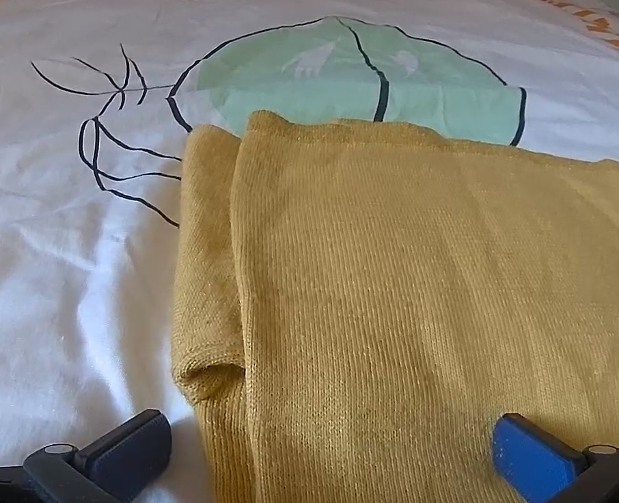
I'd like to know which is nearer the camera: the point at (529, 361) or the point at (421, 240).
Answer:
The point at (529, 361).
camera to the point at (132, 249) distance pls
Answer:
0.185 m.
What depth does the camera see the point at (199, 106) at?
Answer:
0.280 m.
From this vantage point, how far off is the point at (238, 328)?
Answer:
0.155 m.
